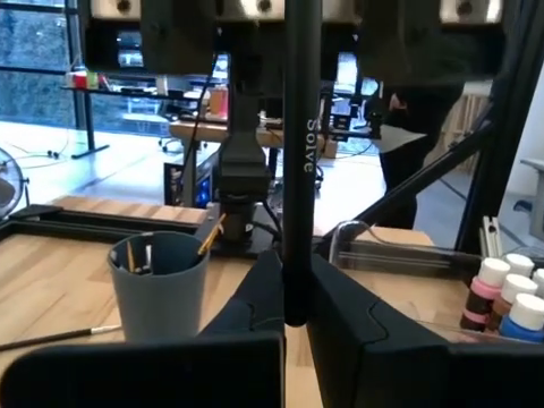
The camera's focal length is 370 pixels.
Is the distance from the camera to the surface at (118, 110) smaller than the distance from the camera to the thin dark paintbrush located at (296, 170)?
Answer:
no
The grey cup located at (159, 288) is how far from the thin dark paintbrush located at (296, 170)?
Answer:
around 25.2 centimeters
How far away from the viewer does the grey cup located at (159, 288) sit?
Answer:
around 30.4 centimeters
What's the extra depth of the surface at (493, 238) beyond the surface at (168, 34)?
Answer:
around 36.5 centimeters
Of the surface at (142, 172) and the surface at (271, 107), which one is farther from the camera?
Answer:
the surface at (142, 172)
Find the depth of the surface at (475, 37).
Answer:
around 15.2 centimeters
So how far away from us is the surface at (394, 292) in this picture?
Answer:
around 51.3 centimeters
